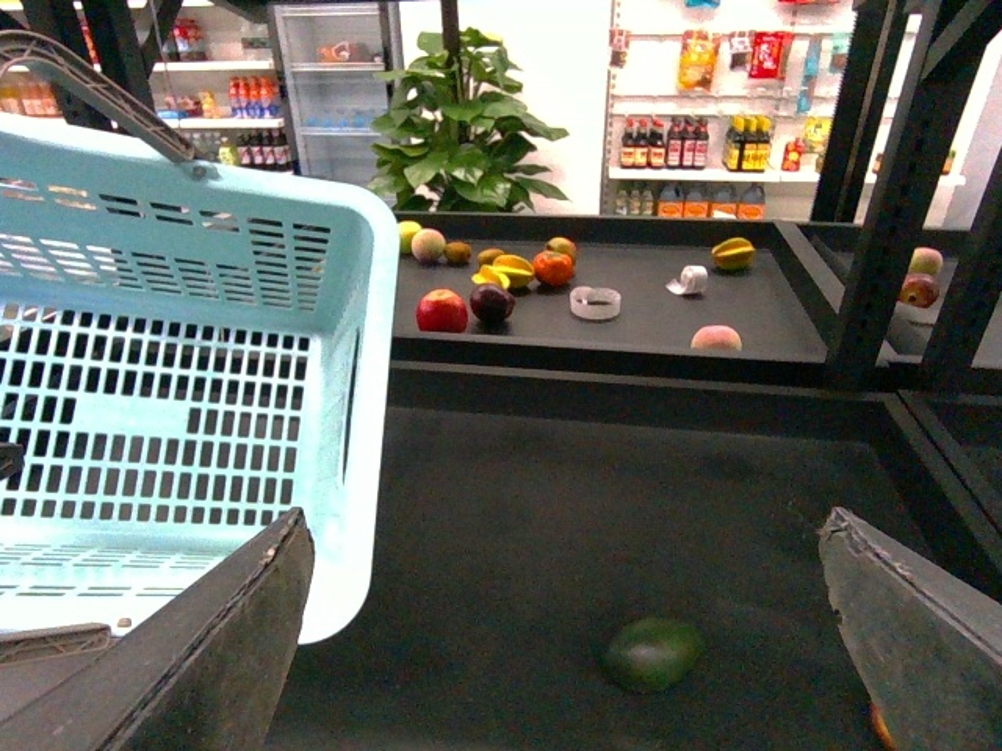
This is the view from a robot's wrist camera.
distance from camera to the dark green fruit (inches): 21.0
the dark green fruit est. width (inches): 3.1
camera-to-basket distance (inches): 20.8
